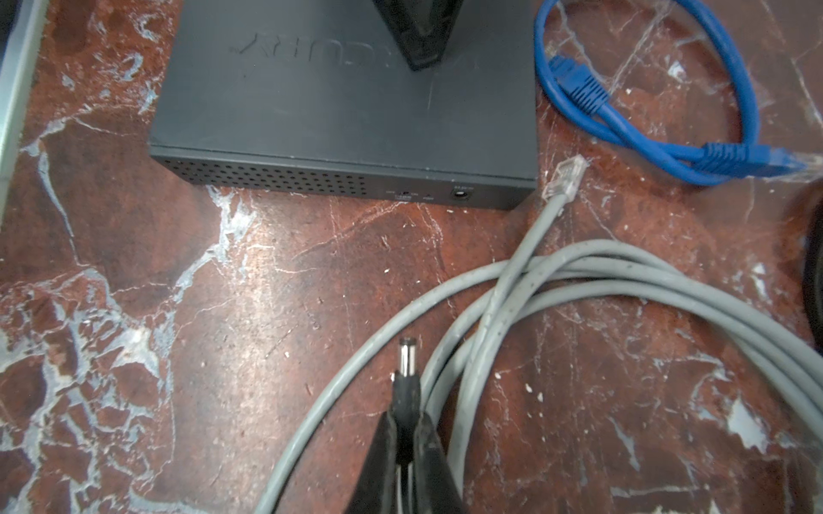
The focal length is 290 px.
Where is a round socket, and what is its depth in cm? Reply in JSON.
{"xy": [461, 194], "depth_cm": 13.1}
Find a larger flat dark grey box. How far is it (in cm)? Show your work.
Location: (333, 112)
Edges: (165, 78), (535, 106)
Size in pixels = sqrt((535 - 165)^2 + (106 - 78)^2) = 371 px
Actual size ≈ 15.7 cm
Distance = focal length * actual size / size in pixels = 290 * 15.7 / 371 = 12.3 cm
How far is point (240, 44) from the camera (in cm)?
12.5
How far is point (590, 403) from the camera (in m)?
0.128
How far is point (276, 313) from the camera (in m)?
0.131
